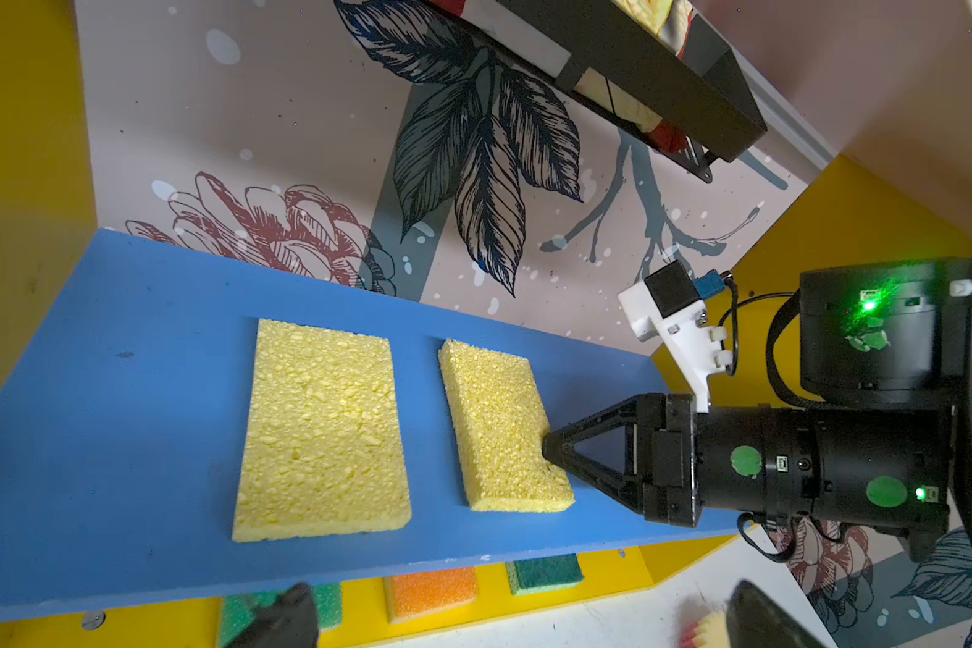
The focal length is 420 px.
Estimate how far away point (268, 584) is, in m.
0.181
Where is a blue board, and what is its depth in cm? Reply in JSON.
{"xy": [84, 505], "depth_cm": 16.5}
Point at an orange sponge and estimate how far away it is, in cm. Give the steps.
Location: (430, 593)
Opposite edges: (386, 600), (476, 589)
Size in the image = sqrt((476 - 386)^2 + (600 - 589)^2) = 91 px
Actual size: about 6.9 cm
Distance = focal length * actual size / size in the image = 420 * 6.9 / 91 = 31.8 cm
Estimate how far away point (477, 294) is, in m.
0.618
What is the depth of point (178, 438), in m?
0.197
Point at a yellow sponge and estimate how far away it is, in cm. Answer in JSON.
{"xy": [322, 482], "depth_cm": 20.1}
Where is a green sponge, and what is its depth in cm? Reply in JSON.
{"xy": [536, 575], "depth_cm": 37.3}
